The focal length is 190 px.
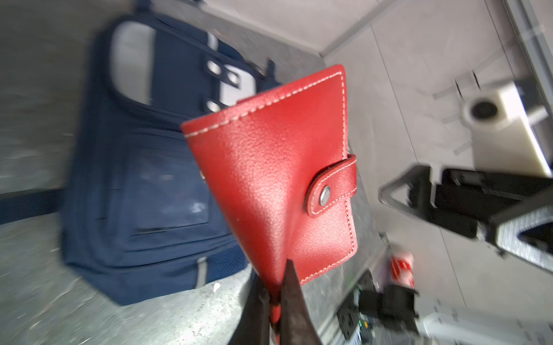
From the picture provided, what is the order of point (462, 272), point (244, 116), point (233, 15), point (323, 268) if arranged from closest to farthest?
point (244, 116)
point (323, 268)
point (233, 15)
point (462, 272)

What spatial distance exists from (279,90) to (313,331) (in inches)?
2.99

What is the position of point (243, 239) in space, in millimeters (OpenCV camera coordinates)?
(-12, 27, 75)

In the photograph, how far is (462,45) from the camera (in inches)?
21.53

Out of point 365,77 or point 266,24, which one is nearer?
point 266,24

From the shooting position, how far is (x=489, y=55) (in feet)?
1.69

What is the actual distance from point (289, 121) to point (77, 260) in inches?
9.21

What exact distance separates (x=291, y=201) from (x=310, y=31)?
0.74 meters

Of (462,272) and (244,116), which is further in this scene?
(462,272)

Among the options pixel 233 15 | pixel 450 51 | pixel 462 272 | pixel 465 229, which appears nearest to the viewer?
pixel 465 229

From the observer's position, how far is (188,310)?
11.08 inches

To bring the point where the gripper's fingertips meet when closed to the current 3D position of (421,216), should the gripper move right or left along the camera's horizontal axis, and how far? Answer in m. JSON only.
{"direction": "right", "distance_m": 0.173}

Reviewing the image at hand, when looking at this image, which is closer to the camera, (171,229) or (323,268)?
(323,268)

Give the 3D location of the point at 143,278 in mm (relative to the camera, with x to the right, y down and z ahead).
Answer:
(-149, 120, 218)

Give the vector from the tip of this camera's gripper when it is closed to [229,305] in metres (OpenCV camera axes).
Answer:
(-0.075, 0.166, 0.224)

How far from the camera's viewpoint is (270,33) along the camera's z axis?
1.930ft

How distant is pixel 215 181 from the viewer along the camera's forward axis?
65 millimetres

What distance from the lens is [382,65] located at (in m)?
0.68

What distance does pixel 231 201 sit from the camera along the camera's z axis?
0.07 meters

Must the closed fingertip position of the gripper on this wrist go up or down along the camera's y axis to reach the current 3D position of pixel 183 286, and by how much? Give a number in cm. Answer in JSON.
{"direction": "down", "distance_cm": 10.0}

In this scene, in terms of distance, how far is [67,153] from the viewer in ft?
0.79

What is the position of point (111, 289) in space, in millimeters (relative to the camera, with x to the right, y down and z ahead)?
(-174, 124, 206)

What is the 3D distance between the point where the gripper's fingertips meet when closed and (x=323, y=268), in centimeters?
3.1

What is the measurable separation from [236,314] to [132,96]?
13.17 inches

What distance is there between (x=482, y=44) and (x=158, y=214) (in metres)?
0.83

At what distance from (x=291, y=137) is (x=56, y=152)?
315 millimetres

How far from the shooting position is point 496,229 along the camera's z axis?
0.17 m
